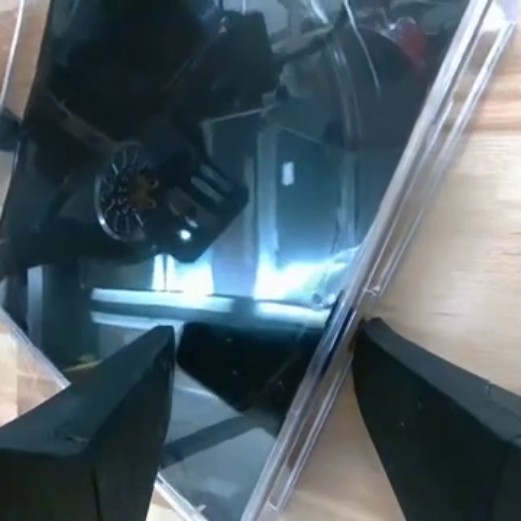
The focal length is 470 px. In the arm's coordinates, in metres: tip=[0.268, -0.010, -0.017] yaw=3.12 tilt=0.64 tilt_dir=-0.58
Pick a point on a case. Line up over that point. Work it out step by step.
Case: pixel (220, 159)
Spot straight below the gripper: (272, 340)
Gap right in the image ~ -0.011 m
Gap up in the image ~ 0.042 m
Image right, in the arm's axes = (cos(yaw), sin(yaw)) = (cos(3.12), sin(3.12)) = (-1.000, 0.022)
Image up, in the arm's axes = (-sin(yaw), cos(yaw)) = (-0.022, -1.000)
Move = gap right * image right + gap up * image up = -0.011 * (-1.000, 0.022) + 0.042 * (-0.022, -1.000) = (0.010, -0.042) m
Goal = tip + move = (0.268, -0.010) + (0.010, -0.042) = (0.278, -0.052) m
Length of the move = sqrt(0.010**2 + (-0.042)**2) = 0.043 m
Lined up before moving (within 0.02 m)? 0.043 >= 0.02, so no
